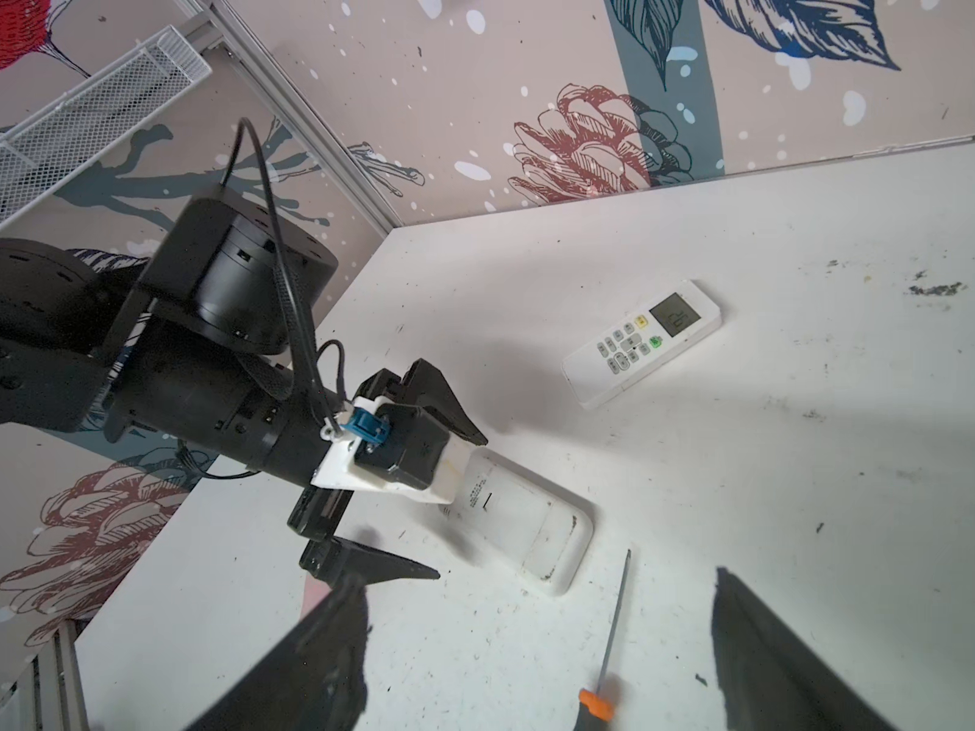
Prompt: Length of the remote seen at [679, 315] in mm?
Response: approx. 129 millimeters

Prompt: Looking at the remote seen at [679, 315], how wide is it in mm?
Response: approx. 53 millimeters

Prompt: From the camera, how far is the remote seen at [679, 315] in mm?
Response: approx. 335 millimeters

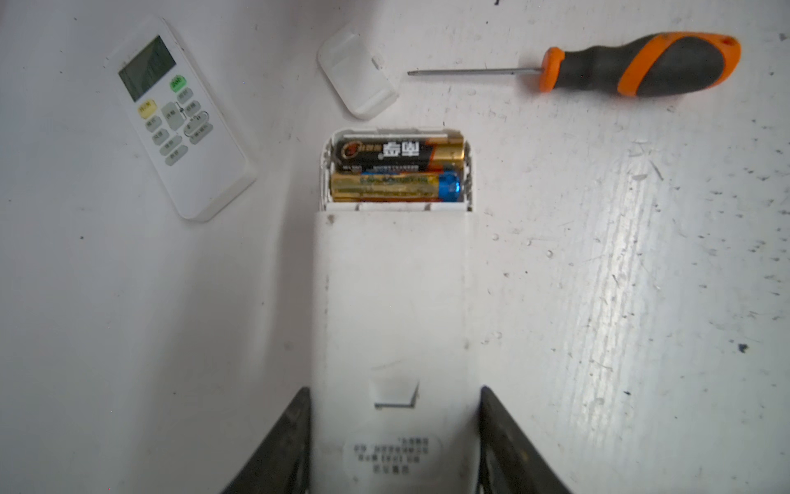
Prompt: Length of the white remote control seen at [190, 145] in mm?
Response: approx. 131 millimeters

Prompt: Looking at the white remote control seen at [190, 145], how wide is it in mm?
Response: approx. 54 millimeters

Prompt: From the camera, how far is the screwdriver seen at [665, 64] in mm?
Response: approx. 127 millimeters

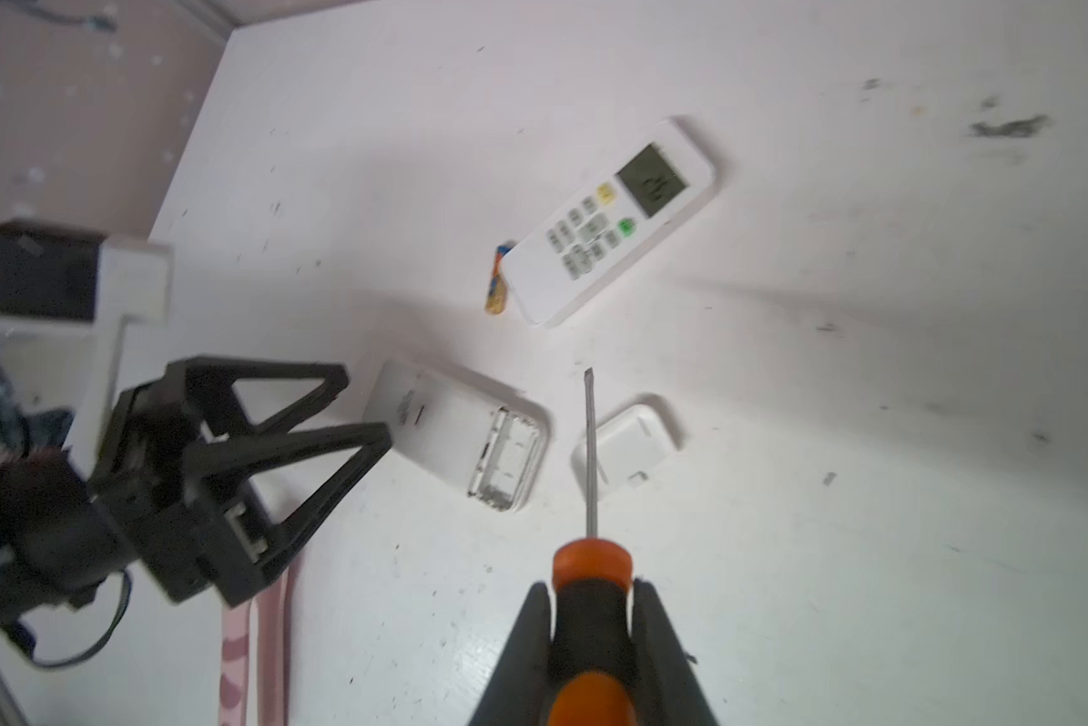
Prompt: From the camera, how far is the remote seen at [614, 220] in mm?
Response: approx. 247 millimeters

